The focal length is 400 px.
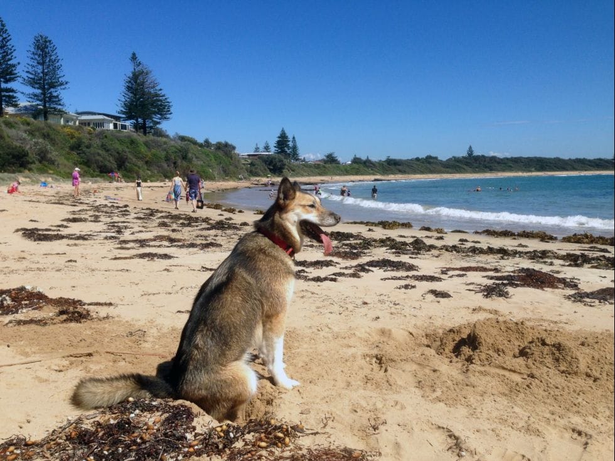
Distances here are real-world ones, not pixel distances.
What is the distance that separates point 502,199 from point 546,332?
3993cm

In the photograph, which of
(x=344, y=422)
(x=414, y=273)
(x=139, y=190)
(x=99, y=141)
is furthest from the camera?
(x=99, y=141)

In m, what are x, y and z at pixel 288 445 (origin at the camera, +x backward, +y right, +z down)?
(-3.17, -0.15, 1.69)

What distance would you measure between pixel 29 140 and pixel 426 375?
50.1 m

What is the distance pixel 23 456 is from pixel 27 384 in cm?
132

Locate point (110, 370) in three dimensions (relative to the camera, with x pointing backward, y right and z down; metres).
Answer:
(-4.40, -2.15, 1.53)

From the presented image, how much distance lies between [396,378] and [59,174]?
45.3 metres

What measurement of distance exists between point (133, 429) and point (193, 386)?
0.53 m

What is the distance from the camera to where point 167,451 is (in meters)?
2.92

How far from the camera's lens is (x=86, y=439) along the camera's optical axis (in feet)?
9.71

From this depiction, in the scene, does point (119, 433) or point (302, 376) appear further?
point (302, 376)

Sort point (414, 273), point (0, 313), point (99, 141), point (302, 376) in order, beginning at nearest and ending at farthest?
point (302, 376), point (0, 313), point (414, 273), point (99, 141)

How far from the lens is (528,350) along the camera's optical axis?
452 centimetres

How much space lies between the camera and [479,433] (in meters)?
3.44

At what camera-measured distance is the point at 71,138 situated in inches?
2045

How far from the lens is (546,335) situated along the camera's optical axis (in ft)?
15.4

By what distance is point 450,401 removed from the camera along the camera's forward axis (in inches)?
155

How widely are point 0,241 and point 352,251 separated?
33.3 ft

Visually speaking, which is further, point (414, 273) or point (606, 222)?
point (606, 222)

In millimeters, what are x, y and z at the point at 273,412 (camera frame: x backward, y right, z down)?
(-3688, -307, 1665)

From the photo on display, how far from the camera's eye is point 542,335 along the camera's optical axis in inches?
186

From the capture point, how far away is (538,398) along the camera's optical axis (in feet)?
12.8

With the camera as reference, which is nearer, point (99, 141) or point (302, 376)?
point (302, 376)
